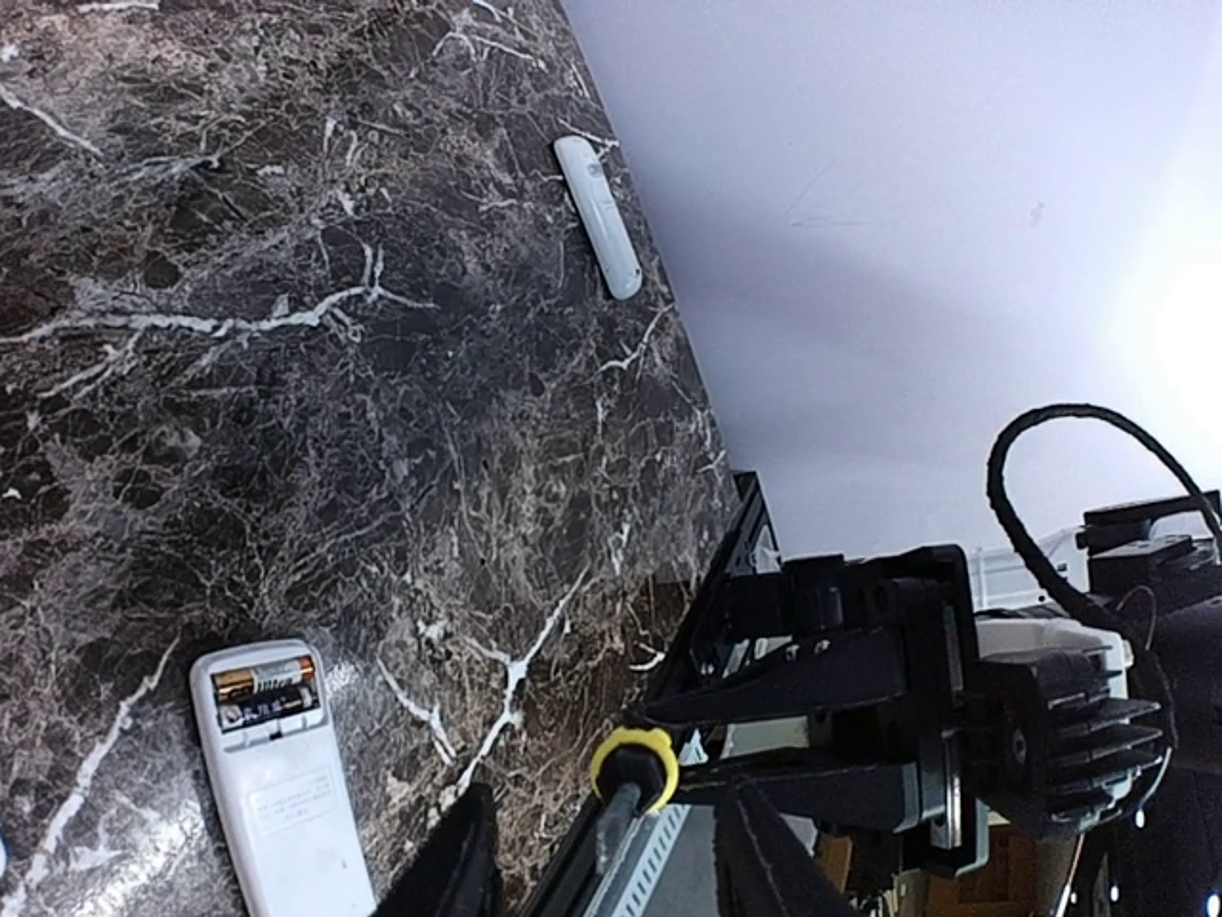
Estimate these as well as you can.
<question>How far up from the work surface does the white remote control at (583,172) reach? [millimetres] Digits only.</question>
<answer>21</answer>
